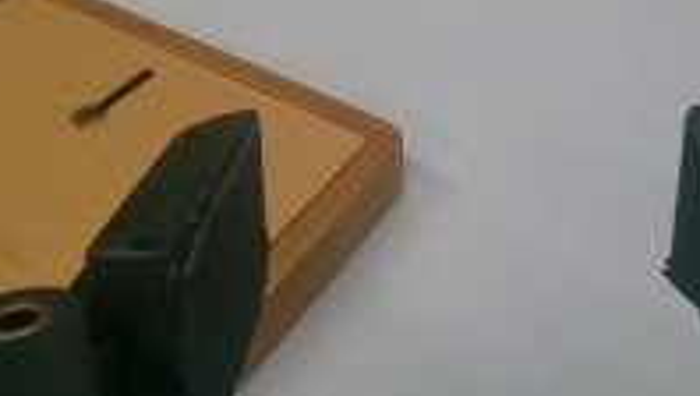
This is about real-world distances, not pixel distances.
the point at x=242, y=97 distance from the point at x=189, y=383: 172 millimeters
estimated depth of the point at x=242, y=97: 236 millimeters
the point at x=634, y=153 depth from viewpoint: 239 millimeters
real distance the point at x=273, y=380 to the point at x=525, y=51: 150 millimeters
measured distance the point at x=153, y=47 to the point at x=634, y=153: 160 millimeters
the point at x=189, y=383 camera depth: 72 millimeters
